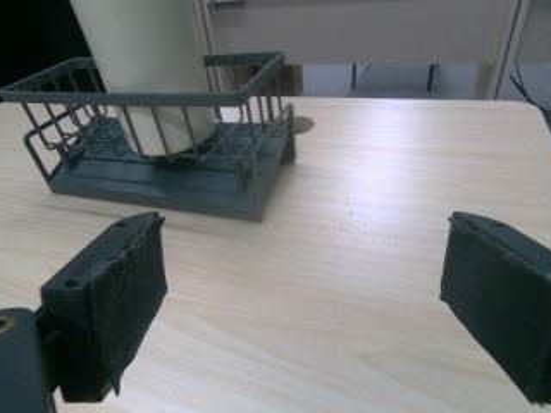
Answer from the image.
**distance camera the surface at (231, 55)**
approx. 31.5 cm

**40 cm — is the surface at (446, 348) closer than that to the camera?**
yes

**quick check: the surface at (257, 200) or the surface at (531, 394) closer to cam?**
the surface at (531, 394)

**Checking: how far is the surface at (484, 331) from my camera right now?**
approx. 8.5 cm

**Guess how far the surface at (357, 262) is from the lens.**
approx. 25.4 cm

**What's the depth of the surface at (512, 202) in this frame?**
approx. 28.6 cm

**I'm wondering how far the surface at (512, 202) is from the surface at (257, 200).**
approx. 19.4 cm

